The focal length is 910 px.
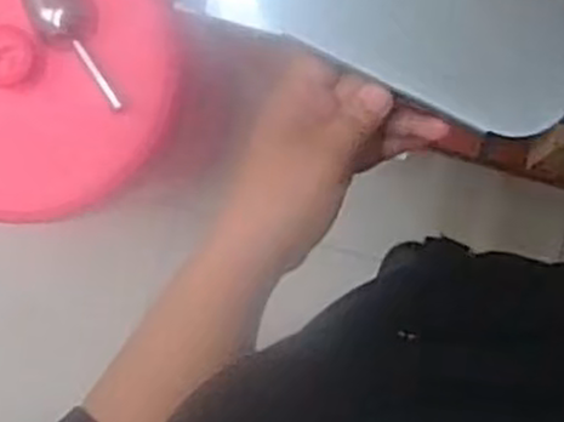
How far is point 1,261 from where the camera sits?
1625 millimetres

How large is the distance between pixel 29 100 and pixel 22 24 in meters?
0.076

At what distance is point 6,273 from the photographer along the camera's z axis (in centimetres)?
162.7

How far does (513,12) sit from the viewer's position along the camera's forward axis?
1.416 feet

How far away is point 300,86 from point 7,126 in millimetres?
601

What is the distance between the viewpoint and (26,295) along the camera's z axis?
1.638 meters

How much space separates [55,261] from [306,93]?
127.5 centimetres

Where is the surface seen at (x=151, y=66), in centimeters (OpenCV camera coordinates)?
(-13.6, -15.3, 97.3)

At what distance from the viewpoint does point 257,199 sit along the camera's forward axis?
447 millimetres

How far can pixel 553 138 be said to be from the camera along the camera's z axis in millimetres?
1104

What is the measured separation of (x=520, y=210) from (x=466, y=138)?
16.8cm

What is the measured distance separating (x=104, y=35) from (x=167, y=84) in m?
0.080

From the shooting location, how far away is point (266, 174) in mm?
448

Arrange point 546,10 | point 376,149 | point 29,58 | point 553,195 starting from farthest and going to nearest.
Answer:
point 553,195, point 29,58, point 376,149, point 546,10

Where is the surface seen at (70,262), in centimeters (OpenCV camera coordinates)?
(-36.7, 9.0, 165.5)

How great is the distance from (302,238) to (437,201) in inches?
36.52

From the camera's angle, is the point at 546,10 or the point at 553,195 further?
the point at 553,195

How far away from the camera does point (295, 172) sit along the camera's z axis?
0.450 m

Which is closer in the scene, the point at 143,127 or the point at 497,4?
the point at 497,4

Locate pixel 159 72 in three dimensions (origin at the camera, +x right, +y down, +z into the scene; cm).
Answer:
(-12.7, -14.6, 97.2)

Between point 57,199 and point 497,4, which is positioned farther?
point 57,199

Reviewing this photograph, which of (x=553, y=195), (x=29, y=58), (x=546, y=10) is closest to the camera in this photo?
(x=546, y=10)

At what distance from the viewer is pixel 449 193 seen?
4.436 ft
